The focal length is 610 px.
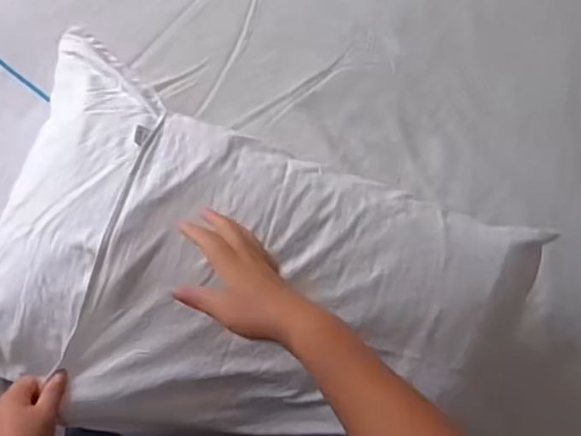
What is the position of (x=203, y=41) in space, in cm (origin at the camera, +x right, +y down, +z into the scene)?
(-13.0, -25.9, 91.9)

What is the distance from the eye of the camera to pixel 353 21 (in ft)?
3.16

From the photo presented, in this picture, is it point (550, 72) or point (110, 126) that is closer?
point (110, 126)

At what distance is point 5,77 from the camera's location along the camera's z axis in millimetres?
824

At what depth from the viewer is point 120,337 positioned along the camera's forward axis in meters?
0.64

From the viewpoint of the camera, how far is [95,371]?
62.5cm

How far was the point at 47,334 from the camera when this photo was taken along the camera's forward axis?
0.66 m

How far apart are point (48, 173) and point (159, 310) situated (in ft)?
0.68

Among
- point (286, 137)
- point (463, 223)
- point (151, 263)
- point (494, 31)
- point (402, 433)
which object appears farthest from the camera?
point (494, 31)

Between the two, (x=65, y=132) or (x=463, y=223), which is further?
(x=463, y=223)

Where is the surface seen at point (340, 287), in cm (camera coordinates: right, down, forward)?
(5.5, 8.0, 68.6)

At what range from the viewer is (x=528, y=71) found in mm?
1026

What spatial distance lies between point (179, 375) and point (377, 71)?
55.7 centimetres

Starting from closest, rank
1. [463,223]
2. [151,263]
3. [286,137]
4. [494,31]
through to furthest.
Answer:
1. [151,263]
2. [463,223]
3. [286,137]
4. [494,31]

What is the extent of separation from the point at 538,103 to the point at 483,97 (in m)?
0.09

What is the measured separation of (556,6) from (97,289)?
839mm

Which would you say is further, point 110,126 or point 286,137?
point 286,137

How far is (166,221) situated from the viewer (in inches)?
25.90

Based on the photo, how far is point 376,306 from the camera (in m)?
0.69

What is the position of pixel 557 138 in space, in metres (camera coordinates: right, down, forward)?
(0.421, -0.121, 1.025)

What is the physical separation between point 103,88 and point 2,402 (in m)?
0.39

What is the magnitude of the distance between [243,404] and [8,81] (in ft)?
1.79

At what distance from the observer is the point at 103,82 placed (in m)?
0.76
